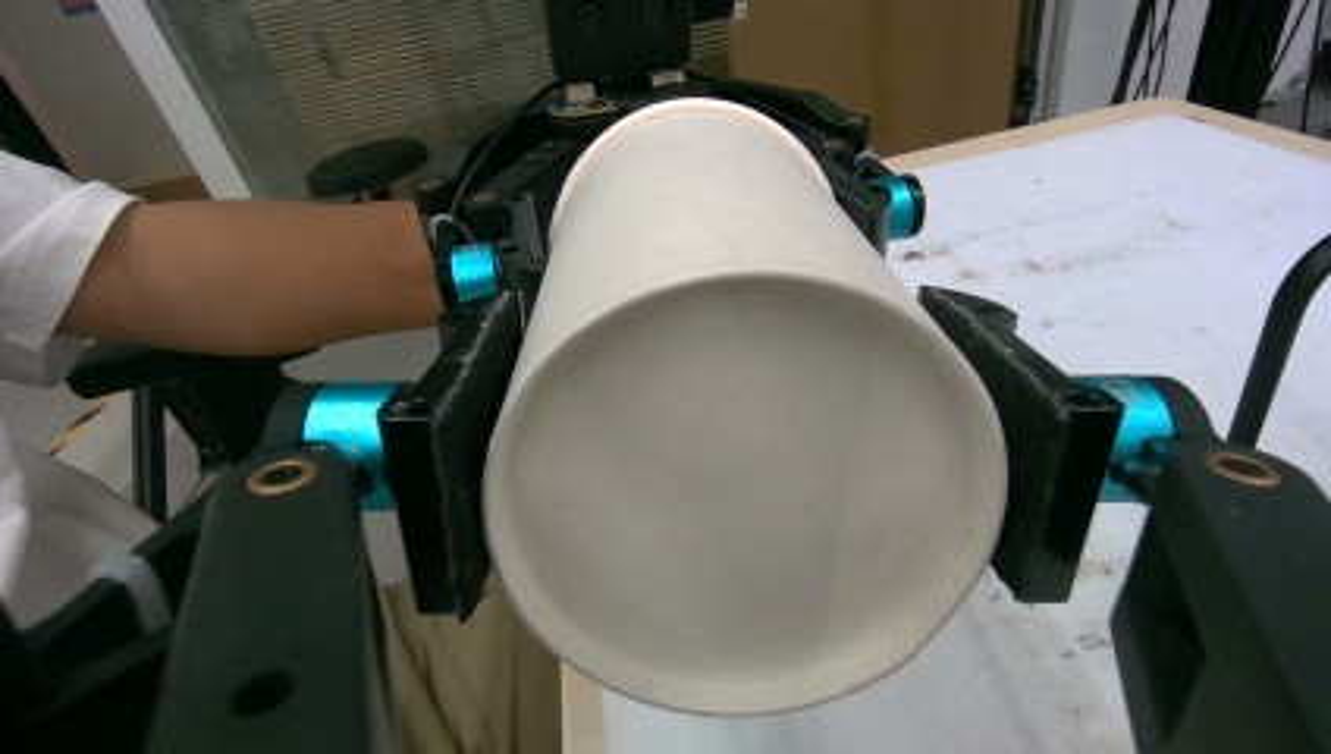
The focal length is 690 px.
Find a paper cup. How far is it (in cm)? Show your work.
Position in the image: (745, 472)
Edge pixels: (509, 582), (900, 287)
Size in the image = sqrt((900 - 509)^2 + (582 - 287)^2) = 490 px
True size: about 5.3 cm
Depth = focal length * true size / size in the image = 690 * 5.3 / 490 = 7.5 cm
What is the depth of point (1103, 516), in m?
0.26
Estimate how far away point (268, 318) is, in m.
0.35
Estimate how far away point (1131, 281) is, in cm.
38.1
